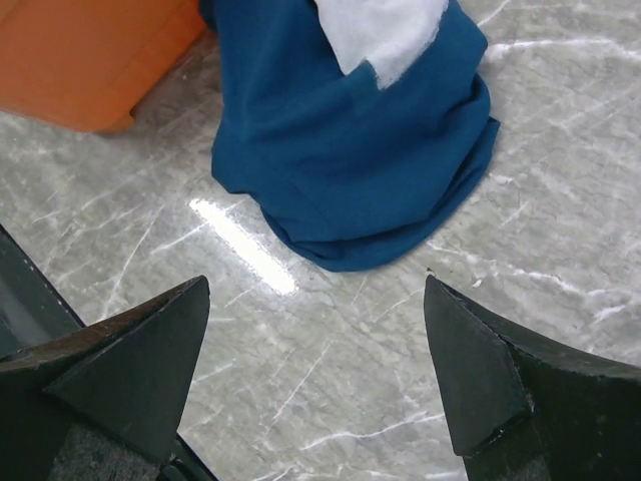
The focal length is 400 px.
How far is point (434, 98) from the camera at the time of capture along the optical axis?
0.267 meters

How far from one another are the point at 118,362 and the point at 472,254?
273mm

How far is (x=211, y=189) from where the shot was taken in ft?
1.205

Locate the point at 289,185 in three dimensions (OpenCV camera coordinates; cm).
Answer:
(-2.8, -3.9, 29.0)

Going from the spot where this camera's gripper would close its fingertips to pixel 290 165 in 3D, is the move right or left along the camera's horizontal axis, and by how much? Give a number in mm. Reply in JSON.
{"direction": "left", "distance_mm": 21}

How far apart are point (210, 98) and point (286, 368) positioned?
0.259 metres

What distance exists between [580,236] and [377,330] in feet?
0.555

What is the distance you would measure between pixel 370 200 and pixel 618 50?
217 millimetres

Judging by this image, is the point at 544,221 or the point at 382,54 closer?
the point at 382,54

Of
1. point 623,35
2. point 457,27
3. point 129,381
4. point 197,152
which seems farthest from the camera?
point 197,152

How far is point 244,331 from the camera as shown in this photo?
0.351 meters

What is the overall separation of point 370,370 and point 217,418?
0.147 metres

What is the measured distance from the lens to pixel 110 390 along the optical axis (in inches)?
3.28

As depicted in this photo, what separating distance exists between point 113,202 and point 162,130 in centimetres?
8.9

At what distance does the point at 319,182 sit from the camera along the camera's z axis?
0.289 m

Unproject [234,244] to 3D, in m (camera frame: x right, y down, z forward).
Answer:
(-0.085, 0.005, 0.358)

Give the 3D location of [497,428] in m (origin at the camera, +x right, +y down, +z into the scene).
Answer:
(0.036, 0.040, 0.083)

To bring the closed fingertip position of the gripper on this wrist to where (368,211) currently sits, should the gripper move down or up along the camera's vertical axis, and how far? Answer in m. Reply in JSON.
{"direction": "up", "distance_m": 0.038}

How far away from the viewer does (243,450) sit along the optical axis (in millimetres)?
344

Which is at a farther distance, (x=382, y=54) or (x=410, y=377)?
(x=410, y=377)

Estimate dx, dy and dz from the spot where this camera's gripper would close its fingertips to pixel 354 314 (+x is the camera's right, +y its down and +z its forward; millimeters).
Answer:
(27, 44, 179)

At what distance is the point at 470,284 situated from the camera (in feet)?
1.007

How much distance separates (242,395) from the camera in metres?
0.348

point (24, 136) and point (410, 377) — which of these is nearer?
point (410, 377)

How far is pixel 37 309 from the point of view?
407 mm

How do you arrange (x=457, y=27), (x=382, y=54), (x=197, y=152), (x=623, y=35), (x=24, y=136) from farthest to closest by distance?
(x=24, y=136) → (x=197, y=152) → (x=623, y=35) → (x=457, y=27) → (x=382, y=54)

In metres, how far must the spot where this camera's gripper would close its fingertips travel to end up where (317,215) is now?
0.153
